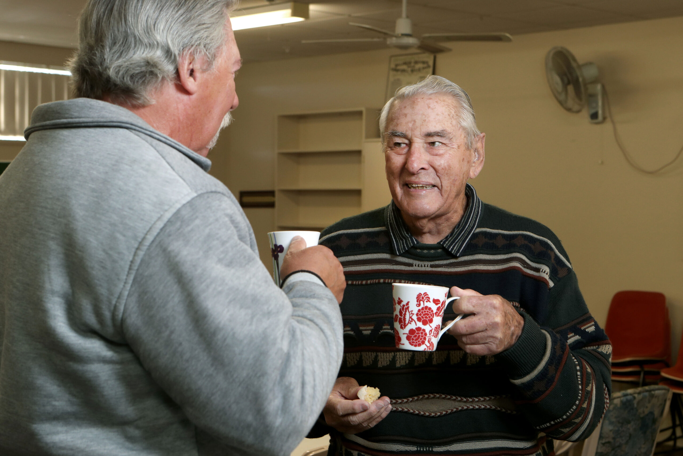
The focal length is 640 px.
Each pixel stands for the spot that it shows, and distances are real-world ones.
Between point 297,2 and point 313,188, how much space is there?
2.67 meters

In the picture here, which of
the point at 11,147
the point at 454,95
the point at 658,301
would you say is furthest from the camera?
the point at 11,147

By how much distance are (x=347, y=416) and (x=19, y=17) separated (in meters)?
5.80

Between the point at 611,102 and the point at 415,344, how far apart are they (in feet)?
16.1

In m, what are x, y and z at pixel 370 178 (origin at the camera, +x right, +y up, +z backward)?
(0.30, 0.50, -6.44)

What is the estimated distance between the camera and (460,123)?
60.6 inches

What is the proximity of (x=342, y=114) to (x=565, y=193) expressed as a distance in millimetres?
2668

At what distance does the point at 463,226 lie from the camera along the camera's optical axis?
1.50m

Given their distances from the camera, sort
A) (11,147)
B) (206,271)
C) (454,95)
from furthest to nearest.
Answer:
(11,147)
(454,95)
(206,271)

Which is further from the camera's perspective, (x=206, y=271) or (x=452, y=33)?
(x=452, y=33)

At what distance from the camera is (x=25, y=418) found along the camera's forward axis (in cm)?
82

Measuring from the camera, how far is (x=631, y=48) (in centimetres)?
530

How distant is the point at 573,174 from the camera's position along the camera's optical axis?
5641mm

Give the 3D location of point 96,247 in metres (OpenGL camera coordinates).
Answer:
(-0.29, -0.02, -0.76)

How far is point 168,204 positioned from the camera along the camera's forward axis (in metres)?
0.77

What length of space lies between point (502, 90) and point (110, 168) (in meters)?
5.70

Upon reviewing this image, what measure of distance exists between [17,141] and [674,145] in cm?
656

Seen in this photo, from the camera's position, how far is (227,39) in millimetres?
976

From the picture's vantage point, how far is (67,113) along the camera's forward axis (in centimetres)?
85

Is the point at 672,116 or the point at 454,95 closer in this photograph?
the point at 454,95

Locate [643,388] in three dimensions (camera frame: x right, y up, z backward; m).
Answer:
(1.04, -0.55, -2.18)

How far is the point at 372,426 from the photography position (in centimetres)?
134

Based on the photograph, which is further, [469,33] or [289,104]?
[289,104]
